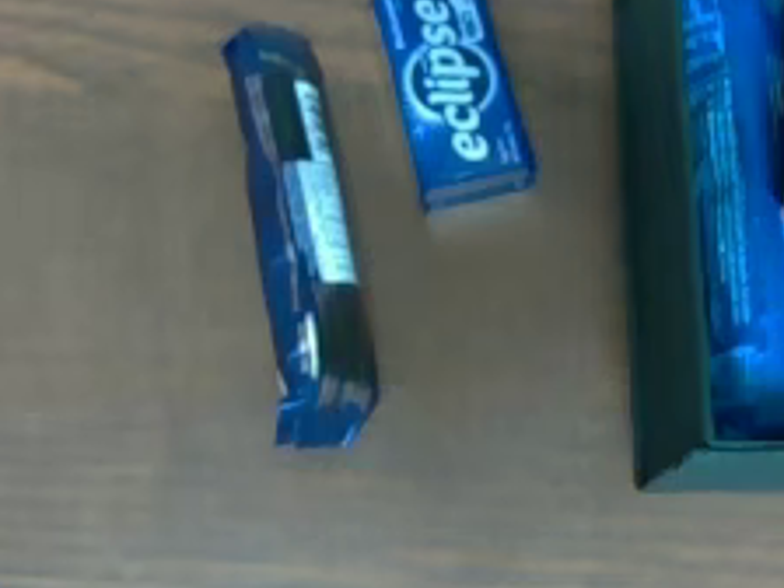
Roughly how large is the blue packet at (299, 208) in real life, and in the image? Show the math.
Physical size ≈ 13.8 cm
Opposite edges: (275, 29), (332, 442)
Apparent size = √((332 - 275)² + (442 - 29)²) = 417 px
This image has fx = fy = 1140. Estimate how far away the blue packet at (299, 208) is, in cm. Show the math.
Distance = focal length · physical size / apparent size = 1140 · 13.8 / 417 = 37.7 cm
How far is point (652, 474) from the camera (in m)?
0.345
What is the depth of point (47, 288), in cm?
36.6
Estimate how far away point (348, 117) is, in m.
0.397
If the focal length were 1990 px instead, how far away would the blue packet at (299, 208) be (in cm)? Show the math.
Distance = focal length · physical size / apparent size = 1990 · 13.8 / 417 = 65.9 cm
